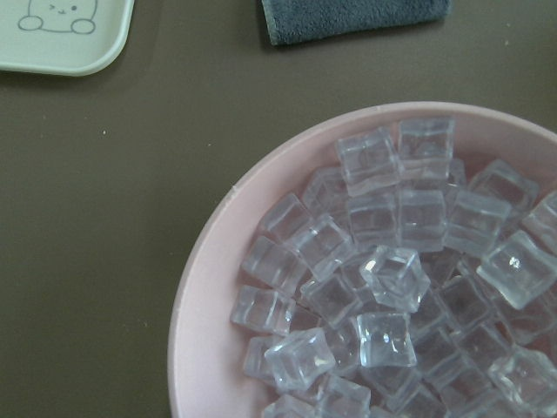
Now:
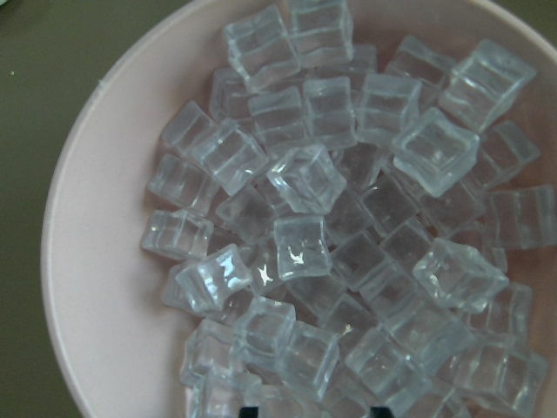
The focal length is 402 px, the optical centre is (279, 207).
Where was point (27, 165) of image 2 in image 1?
[107, 219]
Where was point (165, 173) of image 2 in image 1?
[259, 254]
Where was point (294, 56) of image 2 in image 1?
[396, 170]
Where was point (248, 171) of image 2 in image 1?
[337, 260]
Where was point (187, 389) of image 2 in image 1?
out of view
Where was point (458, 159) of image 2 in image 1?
[537, 276]
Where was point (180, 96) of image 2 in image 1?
[283, 189]
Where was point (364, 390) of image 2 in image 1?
out of view
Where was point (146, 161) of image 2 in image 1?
[244, 243]
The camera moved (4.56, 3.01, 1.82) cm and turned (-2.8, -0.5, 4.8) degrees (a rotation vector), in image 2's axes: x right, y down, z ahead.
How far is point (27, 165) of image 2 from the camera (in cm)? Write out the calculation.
In image 1: (107, 219)
Lens distortion: small
Without the rotation = (107, 219) rotated by (2.8, 0.5, -4.8) degrees = (112, 214)
Parallax in x = 112 - 27 = 85 px
Pixels from centre = 112 - 279 = -167 px
Depth = (focal length * move right - pixels from centre * move ahead) / parallax = (402 * 4.56 - (-167) * 1.82) / 85 = (1833.12 - (-303.94)) / 85 = 2137.06 / 85 = 25.1 cm
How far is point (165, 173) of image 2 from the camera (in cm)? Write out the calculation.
In image 1: (259, 254)
Lens distortion: small
Without the rotation = (259, 254) rotated by (2.8, 0.5, -4.8) degrees = (266, 236)
Parallax in x = 266 - 165 = 101 px
Pixels from centre = 266 - 279 = -13 px
Depth = (focal length * move right - pixels from centre * move ahead) / parallax = (402 * 4.56 - (-13) * 1.82) / 101 = (1833.12 - (-23.66)) / 101 = 1856.78 / 101 = 18.4 cm
